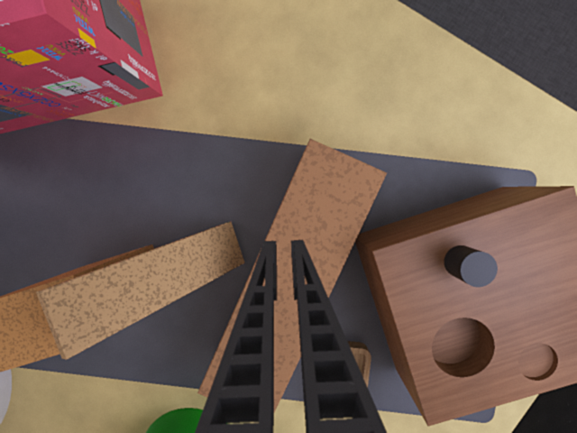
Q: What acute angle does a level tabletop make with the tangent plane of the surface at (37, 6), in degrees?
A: about 1°
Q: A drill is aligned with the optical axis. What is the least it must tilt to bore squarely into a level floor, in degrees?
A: about 5°
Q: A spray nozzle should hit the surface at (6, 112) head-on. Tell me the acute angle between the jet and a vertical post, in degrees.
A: about 90°
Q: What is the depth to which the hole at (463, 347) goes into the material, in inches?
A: about 0.8 in
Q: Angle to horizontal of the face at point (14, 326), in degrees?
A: about 0°
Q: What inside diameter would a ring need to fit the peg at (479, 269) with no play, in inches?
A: about 1.0 in
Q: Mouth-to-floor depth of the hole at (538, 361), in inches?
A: about 0.2 in
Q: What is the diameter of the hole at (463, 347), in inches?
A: about 1.9 in
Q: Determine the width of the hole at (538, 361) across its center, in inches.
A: about 1.2 in
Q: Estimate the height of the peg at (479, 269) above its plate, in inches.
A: about 0.9 in
